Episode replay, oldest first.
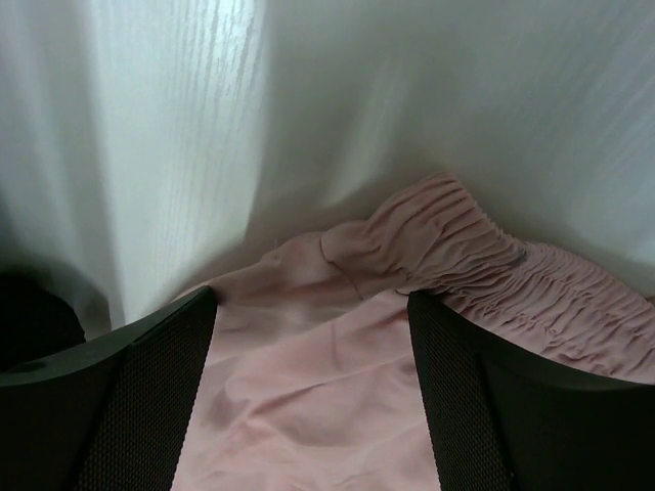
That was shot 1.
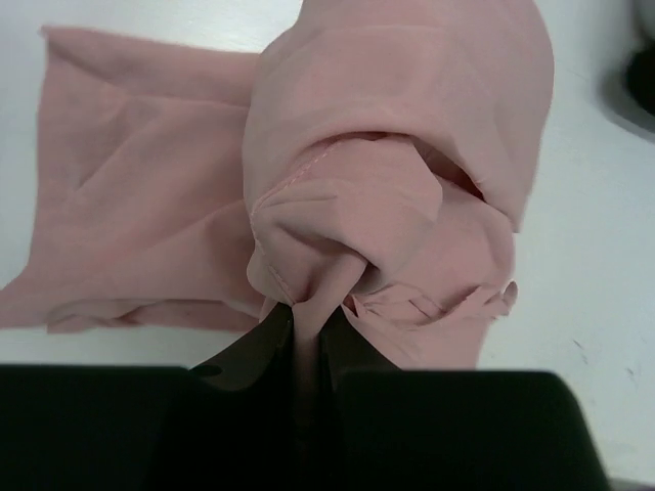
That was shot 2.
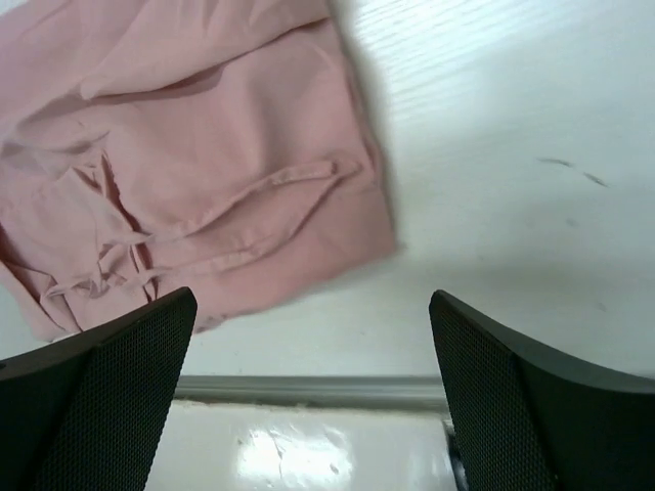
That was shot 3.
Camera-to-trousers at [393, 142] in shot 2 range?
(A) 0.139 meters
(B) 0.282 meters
A
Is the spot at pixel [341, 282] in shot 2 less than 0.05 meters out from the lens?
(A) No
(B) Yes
A
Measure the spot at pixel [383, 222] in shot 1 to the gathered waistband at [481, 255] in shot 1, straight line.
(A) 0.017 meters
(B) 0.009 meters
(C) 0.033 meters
C
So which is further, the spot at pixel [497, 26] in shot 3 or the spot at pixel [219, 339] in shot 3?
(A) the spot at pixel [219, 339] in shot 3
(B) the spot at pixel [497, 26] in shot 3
A
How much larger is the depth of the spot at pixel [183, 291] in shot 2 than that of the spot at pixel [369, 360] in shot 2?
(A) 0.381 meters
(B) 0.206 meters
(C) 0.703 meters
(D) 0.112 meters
B
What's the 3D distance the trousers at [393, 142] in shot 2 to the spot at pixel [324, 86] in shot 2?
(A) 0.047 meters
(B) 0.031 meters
B
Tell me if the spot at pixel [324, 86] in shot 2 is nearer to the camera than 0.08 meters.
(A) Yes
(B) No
B
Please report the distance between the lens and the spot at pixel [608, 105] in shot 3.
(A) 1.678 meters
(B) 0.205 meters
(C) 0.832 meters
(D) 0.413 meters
B
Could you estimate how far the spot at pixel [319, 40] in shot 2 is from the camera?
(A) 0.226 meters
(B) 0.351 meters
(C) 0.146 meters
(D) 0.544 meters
C
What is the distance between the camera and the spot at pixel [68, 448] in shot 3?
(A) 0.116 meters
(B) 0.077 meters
B
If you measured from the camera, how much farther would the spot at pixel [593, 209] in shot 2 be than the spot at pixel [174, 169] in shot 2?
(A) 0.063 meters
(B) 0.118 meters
B
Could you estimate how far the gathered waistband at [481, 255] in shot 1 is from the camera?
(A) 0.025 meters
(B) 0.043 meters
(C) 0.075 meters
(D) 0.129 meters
D
